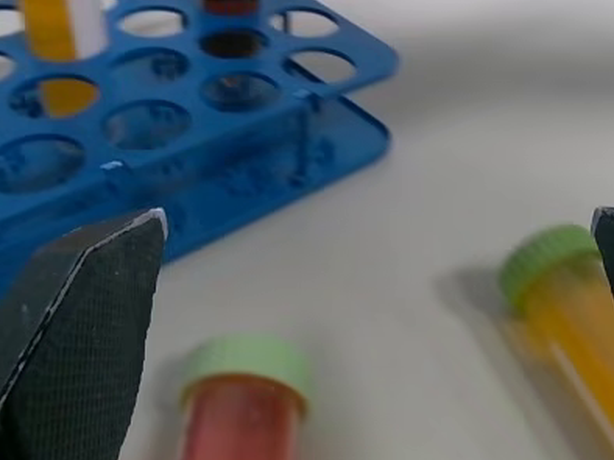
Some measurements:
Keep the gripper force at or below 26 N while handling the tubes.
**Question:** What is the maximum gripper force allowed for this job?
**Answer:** 26 N

**Question:** The red tube at <228, 454> — depth in cm? Reply in plain English.
**Answer:** The distance between the lens and the red tube at <228, 454> is 14.1 cm.

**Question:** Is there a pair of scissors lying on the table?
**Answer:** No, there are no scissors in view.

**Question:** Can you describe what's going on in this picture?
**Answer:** A gripper's dark fingers reach in from the sides over a pale surface. Two capped tubes, one with reddish contents and one with orange-yellow contents, lie in the foreground and at the right. A blue rack at the upper left already holds a couple of other tubes.

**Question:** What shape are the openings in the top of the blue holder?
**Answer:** Round

